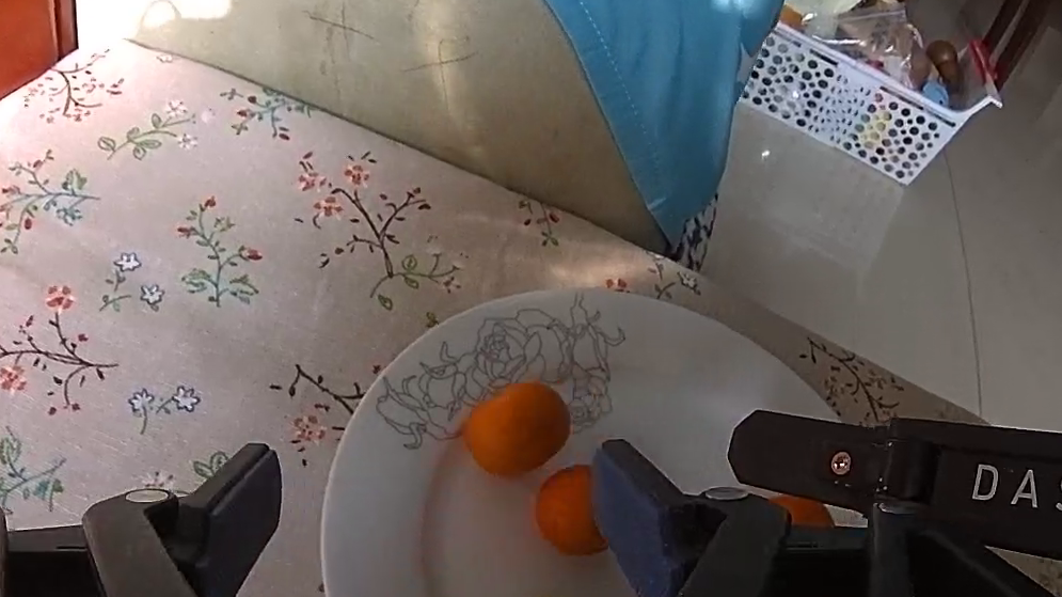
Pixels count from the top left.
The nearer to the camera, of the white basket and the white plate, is the white plate.
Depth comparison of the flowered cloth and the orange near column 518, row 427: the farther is the flowered cloth.
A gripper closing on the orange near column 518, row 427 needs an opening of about 3.4 centimetres.
